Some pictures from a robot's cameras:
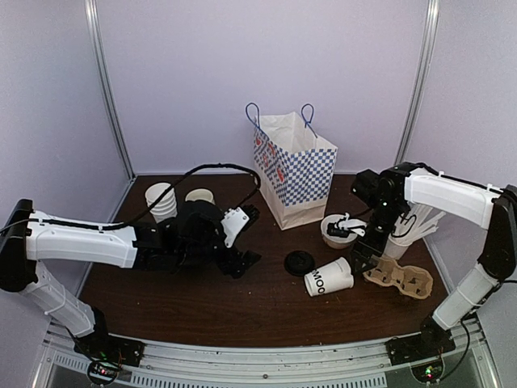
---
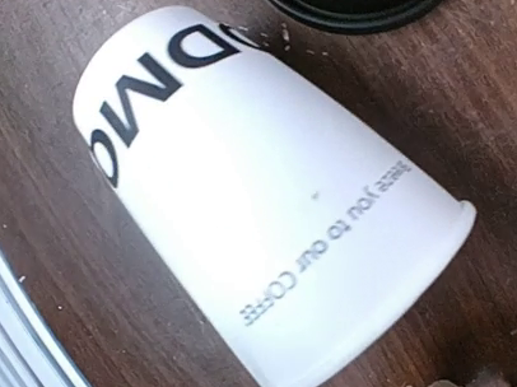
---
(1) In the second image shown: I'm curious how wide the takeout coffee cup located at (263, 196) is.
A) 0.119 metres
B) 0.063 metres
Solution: B
